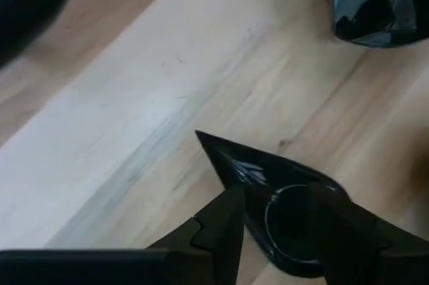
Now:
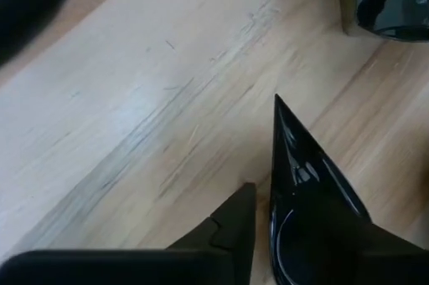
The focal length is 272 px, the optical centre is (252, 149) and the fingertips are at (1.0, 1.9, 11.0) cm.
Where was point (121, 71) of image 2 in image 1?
[140, 85]
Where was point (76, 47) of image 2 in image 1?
[104, 68]
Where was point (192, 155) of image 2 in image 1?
[200, 154]
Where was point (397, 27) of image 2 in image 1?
[378, 34]
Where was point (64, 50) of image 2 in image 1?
[95, 72]
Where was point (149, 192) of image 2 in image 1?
[165, 186]
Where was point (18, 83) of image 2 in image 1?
[59, 101]
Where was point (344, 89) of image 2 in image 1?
[335, 90]
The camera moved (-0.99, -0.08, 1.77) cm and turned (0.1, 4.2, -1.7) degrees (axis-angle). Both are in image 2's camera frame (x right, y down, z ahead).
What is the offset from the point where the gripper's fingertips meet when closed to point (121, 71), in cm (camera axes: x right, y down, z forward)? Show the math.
Match in image 1: (140, 85)
Lens distortion: small
Without the rotation = (140, 85) rotated by (-0.1, -4.2, 1.7) degrees = (118, 80)
Parallax in y = 80 - 71 = 9 px, too small to triangulate
Depth by eye ≈ 10.8 cm
Right of the camera = (x - centre x) · depth / focal length = (121 - 252) · 10.8 / 272 = -5.2 cm
Down from the camera = (y - centre y) · depth / focal length = (71 - 149) · 10.8 / 272 = -3.1 cm
From the fingertips = (right, down, depth) - fingertips = (-5.2, -3.1, 10.8) - (1.0, 1.9, 11.0) = (-6.2, -5.0, -0.2) cm
Would the fingertips close on that exact spot? no
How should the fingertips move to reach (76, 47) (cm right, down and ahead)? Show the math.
Match in image 1: (104, 68)
Lens distortion: small, but the point shifts too little to triangulate reliably
Depth by eye ≈ 10.4 cm
Right of the camera = (x - centre x) · depth / focal length = (76 - 252) · 10.4 / 272 = -6.7 cm
Down from the camera = (y - centre y) · depth / focal length = (47 - 149) · 10.4 / 272 = -3.9 cm
From the fingertips = (right, down, depth) - fingertips = (-6.7, -3.9, 10.4) - (1.0, 1.9, 11.0) = (-7.7, -5.8, -0.6) cm
Would the fingertips close on that exact spot? no
